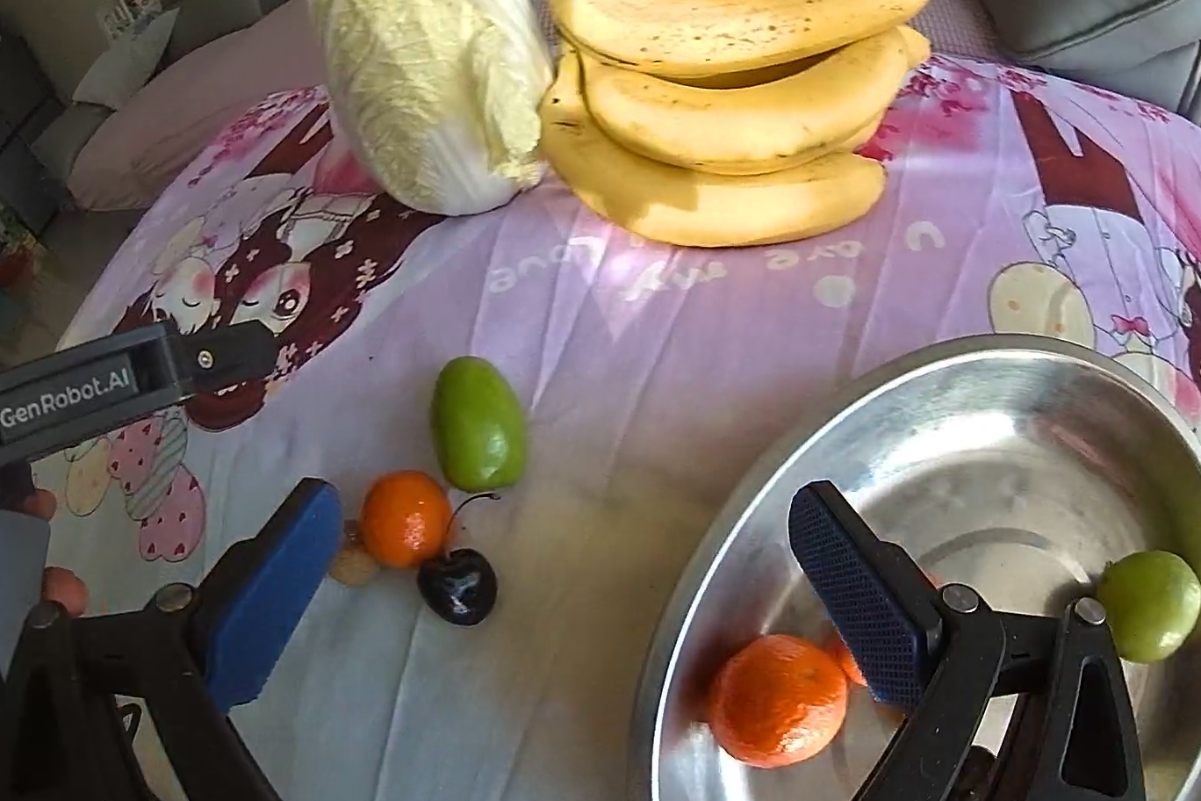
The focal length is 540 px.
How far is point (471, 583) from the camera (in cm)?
16.7
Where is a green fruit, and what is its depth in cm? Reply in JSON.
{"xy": [475, 412], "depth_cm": 19.2}
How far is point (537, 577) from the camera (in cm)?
17.5
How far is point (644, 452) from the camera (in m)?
0.191
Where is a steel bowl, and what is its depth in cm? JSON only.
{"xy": [1017, 464], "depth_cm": 13.9}
